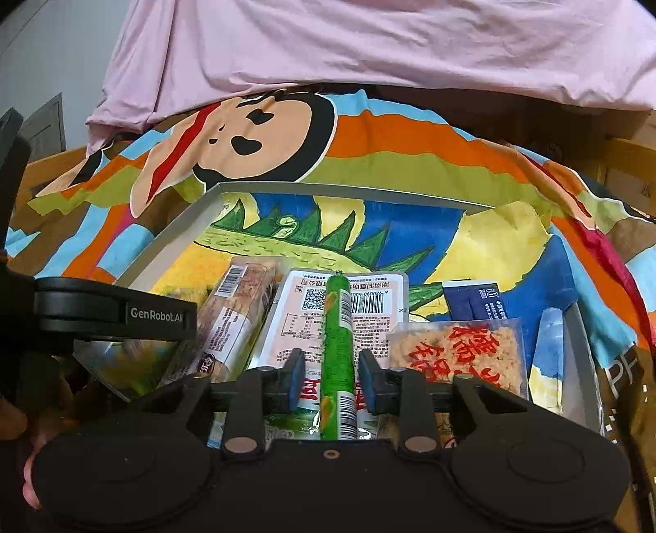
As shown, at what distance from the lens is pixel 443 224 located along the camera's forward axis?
0.880 ft

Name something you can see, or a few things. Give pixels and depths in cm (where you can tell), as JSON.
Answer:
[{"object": "white flat pack", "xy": [383, 324]}, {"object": "wrapped pastry bar", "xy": [234, 316], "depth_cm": 18.6}, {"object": "pink sheet", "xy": [369, 49], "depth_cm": 38.0}, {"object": "dark blue packet", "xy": [476, 304], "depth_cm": 20.4}, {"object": "red-lettered snack pack", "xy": [459, 353], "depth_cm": 14.6}, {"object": "green sausage stick", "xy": [338, 349], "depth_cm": 16.8}]

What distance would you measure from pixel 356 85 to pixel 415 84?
96 millimetres

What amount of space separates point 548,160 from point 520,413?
17.82 inches

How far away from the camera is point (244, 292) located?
201 millimetres

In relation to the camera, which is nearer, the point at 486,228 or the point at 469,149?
the point at 486,228

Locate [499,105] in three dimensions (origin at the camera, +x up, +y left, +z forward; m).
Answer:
(0.332, -0.314, 0.441)

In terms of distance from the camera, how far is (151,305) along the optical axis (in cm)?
11.2

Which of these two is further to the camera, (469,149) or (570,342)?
(469,149)

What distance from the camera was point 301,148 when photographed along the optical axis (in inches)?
14.13

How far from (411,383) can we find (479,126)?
0.536 m

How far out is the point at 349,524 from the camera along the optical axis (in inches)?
1.45

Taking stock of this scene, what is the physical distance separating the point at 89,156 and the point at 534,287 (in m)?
0.800

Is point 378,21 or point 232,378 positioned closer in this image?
point 232,378

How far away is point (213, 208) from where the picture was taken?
329 millimetres

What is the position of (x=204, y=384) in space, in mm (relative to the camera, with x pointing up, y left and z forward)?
(-31, 39, 83)

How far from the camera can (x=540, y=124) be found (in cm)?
49.6

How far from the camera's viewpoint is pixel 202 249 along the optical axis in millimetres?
294
